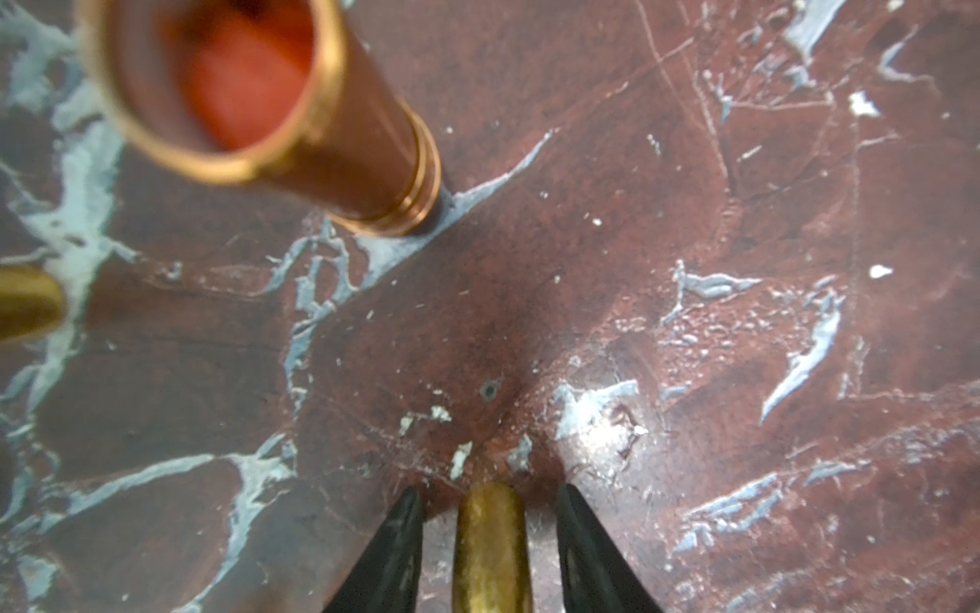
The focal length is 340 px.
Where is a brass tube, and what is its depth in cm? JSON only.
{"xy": [491, 571], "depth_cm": 7.8}
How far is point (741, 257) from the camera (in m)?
0.091
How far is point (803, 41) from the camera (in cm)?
8.4
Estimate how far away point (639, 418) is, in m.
0.096
